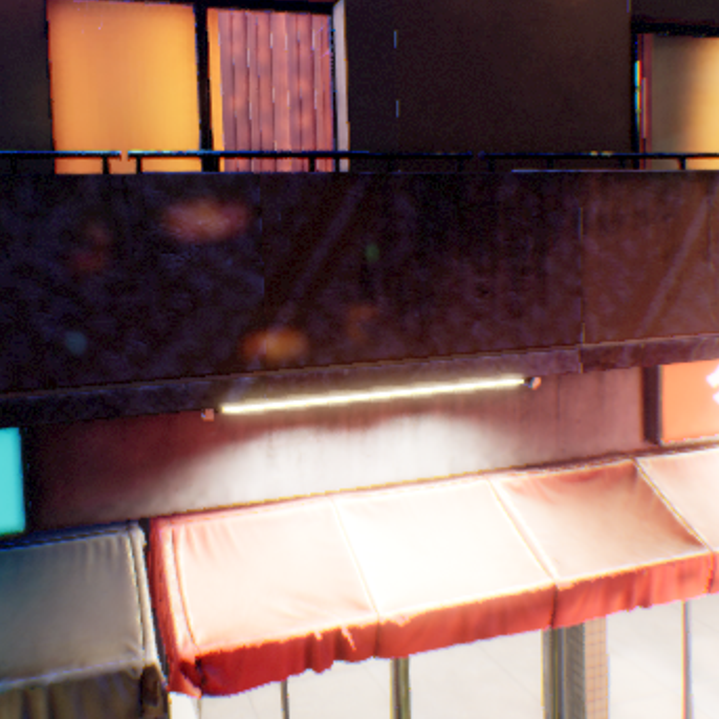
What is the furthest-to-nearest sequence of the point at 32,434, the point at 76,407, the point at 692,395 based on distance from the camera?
1. the point at 692,395
2. the point at 32,434
3. the point at 76,407

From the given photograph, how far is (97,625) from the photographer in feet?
12.9

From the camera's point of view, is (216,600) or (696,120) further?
(696,120)

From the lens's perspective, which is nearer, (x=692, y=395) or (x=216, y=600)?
(x=216, y=600)

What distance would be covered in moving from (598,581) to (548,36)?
164 inches

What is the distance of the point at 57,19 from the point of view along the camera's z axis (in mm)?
4387

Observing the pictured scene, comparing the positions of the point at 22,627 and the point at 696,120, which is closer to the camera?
the point at 22,627

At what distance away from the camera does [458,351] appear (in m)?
4.03

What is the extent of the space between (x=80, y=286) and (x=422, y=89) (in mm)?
3290

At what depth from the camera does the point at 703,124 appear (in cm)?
722

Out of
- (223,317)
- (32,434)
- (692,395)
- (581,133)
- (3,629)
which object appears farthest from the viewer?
(692,395)

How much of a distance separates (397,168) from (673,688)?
6864mm

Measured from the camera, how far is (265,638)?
4.10m

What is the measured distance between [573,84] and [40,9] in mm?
4238

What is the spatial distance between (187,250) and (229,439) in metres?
1.75

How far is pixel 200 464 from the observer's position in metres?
4.59

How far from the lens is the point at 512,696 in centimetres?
828

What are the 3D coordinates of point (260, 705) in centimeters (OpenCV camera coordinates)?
(-116, 382, 783)

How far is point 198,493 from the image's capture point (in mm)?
4606

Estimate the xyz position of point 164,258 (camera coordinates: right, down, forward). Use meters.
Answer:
(-0.99, -0.51, 3.25)

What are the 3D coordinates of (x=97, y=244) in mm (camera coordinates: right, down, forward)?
(-1293, -569, 3101)

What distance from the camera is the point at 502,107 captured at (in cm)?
550

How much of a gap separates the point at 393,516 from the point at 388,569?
0.43 m
